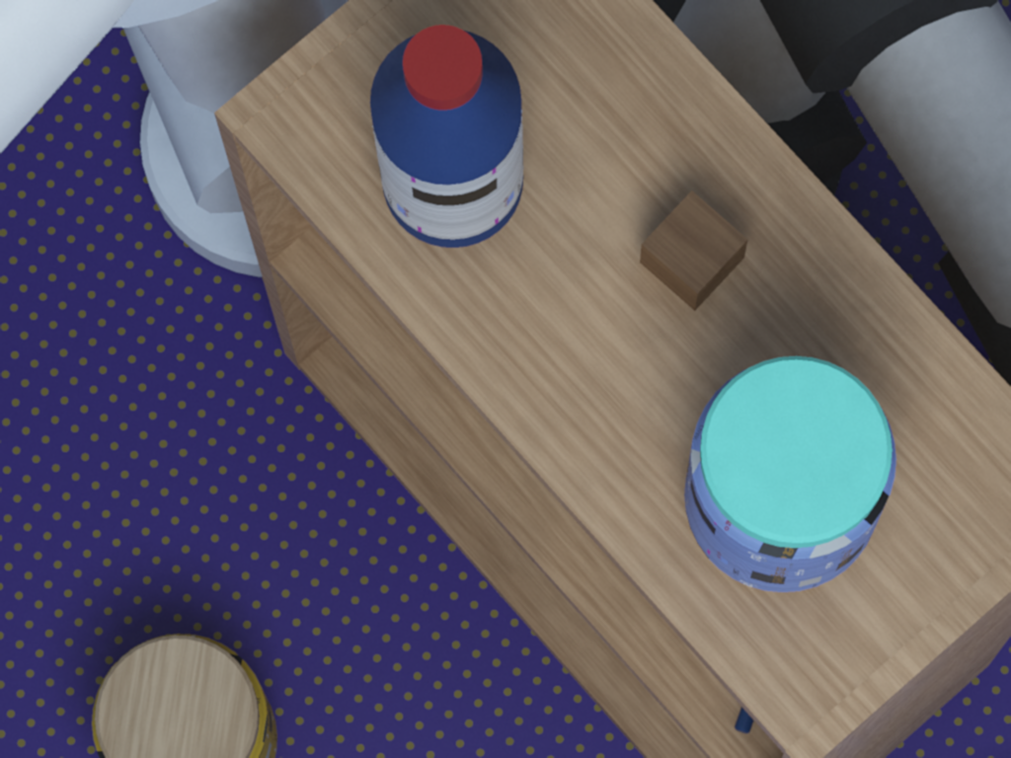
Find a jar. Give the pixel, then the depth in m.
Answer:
[789,474], 1.538 m

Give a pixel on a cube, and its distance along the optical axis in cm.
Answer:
[693, 251], 163.4 cm

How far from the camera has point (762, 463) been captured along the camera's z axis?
1539 mm

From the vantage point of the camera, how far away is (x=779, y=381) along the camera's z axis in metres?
1.546

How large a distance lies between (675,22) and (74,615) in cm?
45.2

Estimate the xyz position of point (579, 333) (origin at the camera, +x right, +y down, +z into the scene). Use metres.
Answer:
(0.031, -0.019, 1.659)

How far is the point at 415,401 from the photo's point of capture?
1882mm

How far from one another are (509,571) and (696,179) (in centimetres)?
46.4

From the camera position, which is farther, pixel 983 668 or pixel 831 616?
pixel 983 668

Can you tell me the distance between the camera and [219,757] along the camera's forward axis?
1982 millimetres

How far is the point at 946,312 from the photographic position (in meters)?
2.131

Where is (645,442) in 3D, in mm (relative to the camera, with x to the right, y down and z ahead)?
(58, 26, 1649)

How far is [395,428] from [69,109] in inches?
10.00

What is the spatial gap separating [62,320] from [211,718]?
0.873 ft

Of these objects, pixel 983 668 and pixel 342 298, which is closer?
pixel 342 298

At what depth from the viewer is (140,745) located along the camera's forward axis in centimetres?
198.4

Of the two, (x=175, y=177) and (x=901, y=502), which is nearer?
(x=901, y=502)

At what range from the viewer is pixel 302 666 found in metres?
2.094

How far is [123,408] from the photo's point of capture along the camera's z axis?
2125 mm
